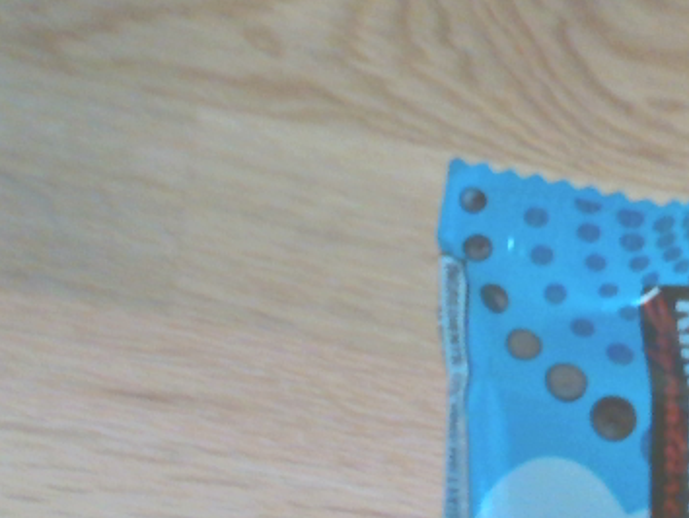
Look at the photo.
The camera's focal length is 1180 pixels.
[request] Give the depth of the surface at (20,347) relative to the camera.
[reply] About 0.279 m
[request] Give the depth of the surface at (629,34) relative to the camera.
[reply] About 0.293 m
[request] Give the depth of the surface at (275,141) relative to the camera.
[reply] About 0.285 m
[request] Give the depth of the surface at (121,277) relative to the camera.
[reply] About 0.282 m
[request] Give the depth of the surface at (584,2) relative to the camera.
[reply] About 0.292 m
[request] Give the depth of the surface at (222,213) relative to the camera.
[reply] About 0.284 m
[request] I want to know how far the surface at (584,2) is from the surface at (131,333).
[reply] About 0.138 m
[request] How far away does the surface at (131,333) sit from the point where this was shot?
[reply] About 0.282 m
